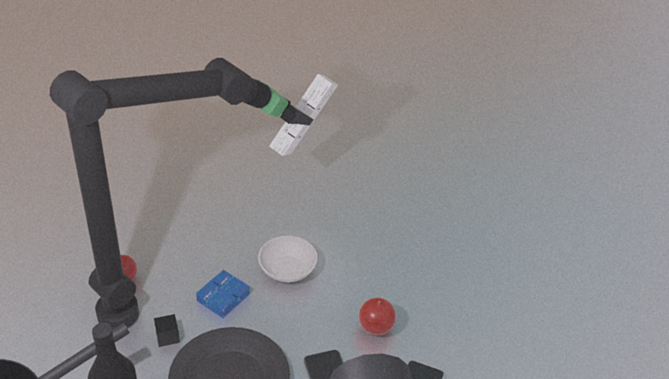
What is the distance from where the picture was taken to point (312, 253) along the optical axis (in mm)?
1819

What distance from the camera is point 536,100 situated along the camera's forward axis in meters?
2.30

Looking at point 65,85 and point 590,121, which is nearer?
point 65,85

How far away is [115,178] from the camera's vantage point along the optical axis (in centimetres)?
200.5

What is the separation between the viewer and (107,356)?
4.366ft

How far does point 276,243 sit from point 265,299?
0.453 feet

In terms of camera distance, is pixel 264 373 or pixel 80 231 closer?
pixel 264 373

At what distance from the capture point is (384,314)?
5.448ft

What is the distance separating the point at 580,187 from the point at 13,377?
1.32 m

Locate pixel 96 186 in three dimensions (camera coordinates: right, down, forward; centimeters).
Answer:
(-40.2, -0.5, 144.7)

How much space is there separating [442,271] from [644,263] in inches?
17.73

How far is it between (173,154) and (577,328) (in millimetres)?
1013

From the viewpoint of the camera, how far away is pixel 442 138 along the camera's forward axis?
2.17 m

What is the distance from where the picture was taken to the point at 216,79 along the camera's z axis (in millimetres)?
1500

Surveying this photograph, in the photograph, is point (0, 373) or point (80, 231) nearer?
point (0, 373)

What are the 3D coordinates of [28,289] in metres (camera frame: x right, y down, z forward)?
(-0.625, 0.204, 1.748)

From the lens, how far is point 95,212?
148.3cm
